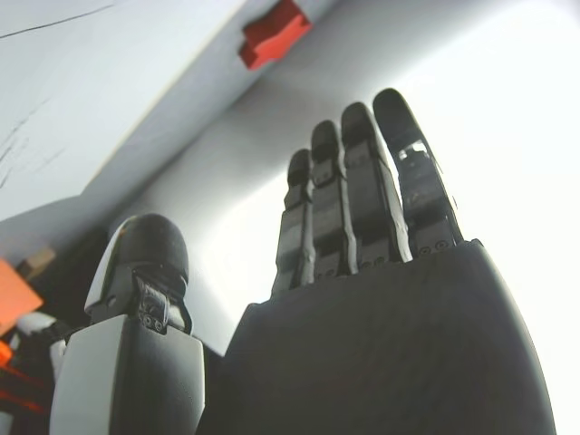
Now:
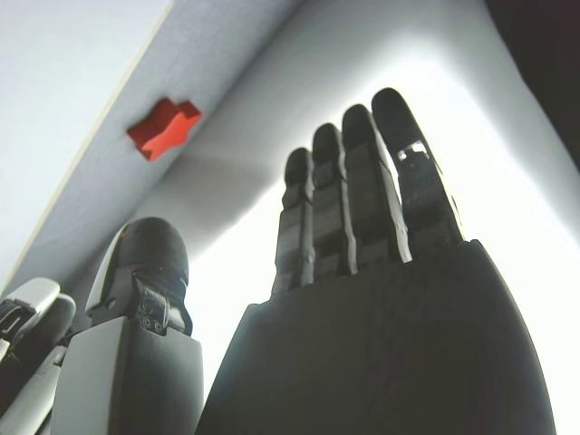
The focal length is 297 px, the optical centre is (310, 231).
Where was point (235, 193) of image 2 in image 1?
[308, 127]
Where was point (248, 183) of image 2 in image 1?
[326, 117]
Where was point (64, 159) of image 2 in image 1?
[193, 41]
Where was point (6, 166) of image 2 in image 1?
[157, 25]
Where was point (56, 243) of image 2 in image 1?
[138, 149]
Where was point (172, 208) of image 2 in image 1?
[239, 137]
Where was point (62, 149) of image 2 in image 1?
[199, 24]
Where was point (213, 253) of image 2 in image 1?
[273, 190]
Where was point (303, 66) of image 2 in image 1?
out of view
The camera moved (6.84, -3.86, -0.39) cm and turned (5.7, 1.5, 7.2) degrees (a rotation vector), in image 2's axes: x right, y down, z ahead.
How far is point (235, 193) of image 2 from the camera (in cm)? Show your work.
Match in image 1: (308, 127)
Lens distortion: small
Without the rotation = (308, 127) rotated by (-5.7, -1.5, -7.2) degrees = (290, 161)
Shift in x = 290 - 235 = 55 px
Pixels from centre = 290 - 310 = -20 px
Depth = (focal length * move right - pixels from centre * move ahead) / shift = (297 * 6.84 - (-20) * (-0.39)) / 55 = (2031.48 - 7.8) / 55 = 2023.68 / 55 = 36.8 cm
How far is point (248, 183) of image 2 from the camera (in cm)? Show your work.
Match in image 1: (326, 117)
Lens distortion: small
Without the rotation = (326, 117) rotated by (-5.7, -1.5, -7.2) degrees = (306, 149)
Shift in x = 306 - 248 = 58 px
Pixels from centre = 306 - 310 = -4 px
Depth = (focal length * move right - pixels from centre * move ahead) / shift = (297 * 6.84 - (-4) * (-0.39)) / 58 = (2031.48 - 1.56) / 58 = 2029.92 / 58 = 35.0 cm
